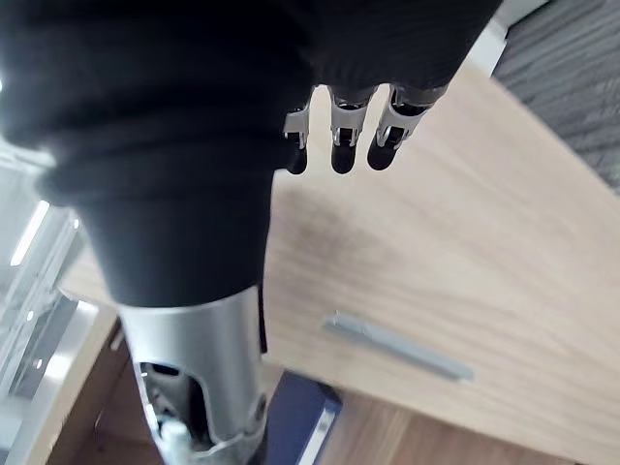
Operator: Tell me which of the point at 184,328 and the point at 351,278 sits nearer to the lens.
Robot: the point at 184,328
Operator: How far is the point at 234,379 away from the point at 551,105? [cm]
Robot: 127.1 centimeters
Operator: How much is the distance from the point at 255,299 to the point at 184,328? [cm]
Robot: 1.8 centimeters
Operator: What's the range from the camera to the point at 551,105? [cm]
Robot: 91.8 centimeters
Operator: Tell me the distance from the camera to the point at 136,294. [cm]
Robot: 6.3 centimeters
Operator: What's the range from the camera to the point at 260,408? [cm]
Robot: 7.7 centimeters
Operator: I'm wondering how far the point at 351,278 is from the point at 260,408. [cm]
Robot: 19.5 centimeters
